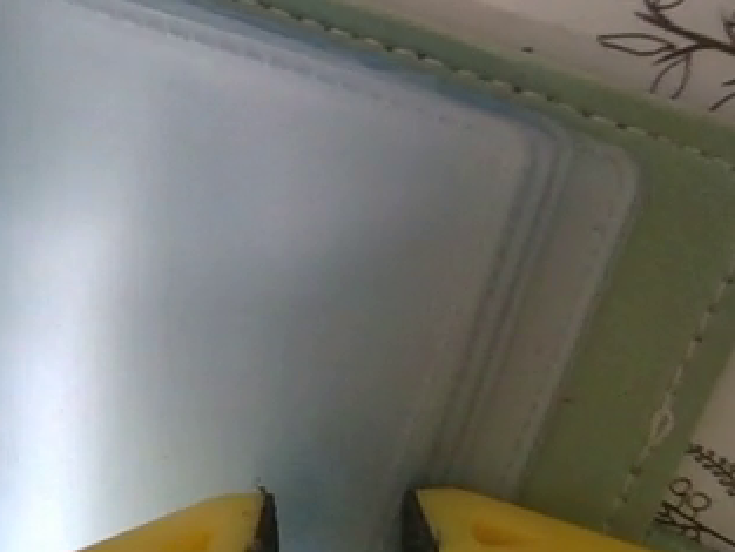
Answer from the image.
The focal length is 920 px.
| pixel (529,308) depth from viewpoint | 8.6 cm. |
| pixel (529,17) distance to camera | 8.0 cm. |
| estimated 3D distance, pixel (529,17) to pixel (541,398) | 3.6 cm. |
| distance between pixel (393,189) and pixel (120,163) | 2.7 cm. |
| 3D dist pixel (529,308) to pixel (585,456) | 1.7 cm. |
